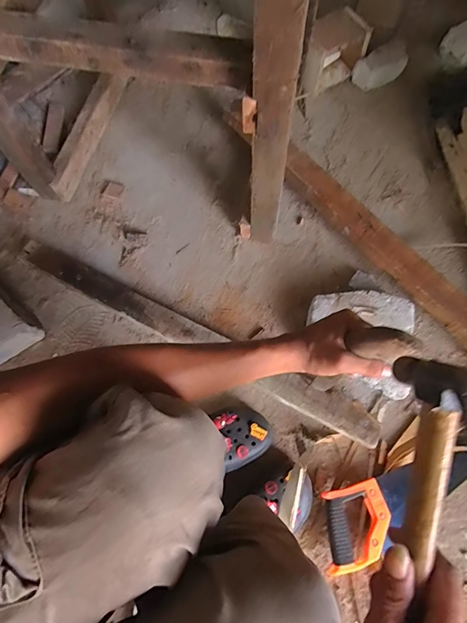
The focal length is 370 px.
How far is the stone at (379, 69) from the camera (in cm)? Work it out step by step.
Endpoints: (351, 82), (406, 49)
Actual size ≈ 16.9 cm
Apparent size = sqrt((406 - 351)^2 + (82 - 49)^2) = 64 px
Depth = focal length * actual size / apparent size = 370 * 16.9 / 64 = 97.7 cm
